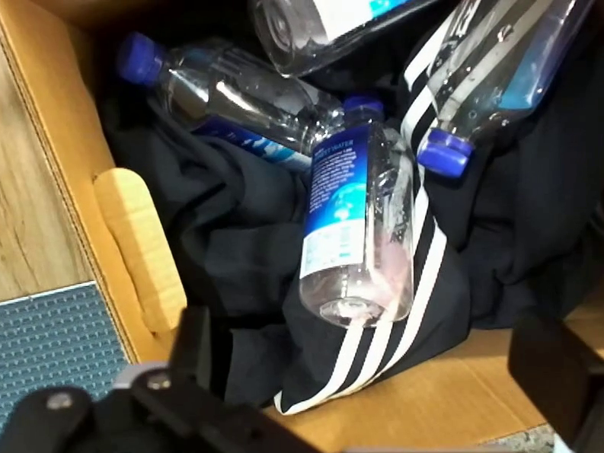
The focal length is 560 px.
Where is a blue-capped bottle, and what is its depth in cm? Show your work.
Pixel: (509, 35)
Endpoints: (441, 48), (540, 100)
Span in the image = sqrt((540 - 441)**2 + (100 - 48)**2) = 112 px
Actual span ~ 7.0 cm
Depth = focal length * actual span / span in the image = 560 * 7.0 / 112 = 35.0 cm
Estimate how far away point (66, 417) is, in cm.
10.3
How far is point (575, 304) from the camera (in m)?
0.422
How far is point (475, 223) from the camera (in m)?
0.415
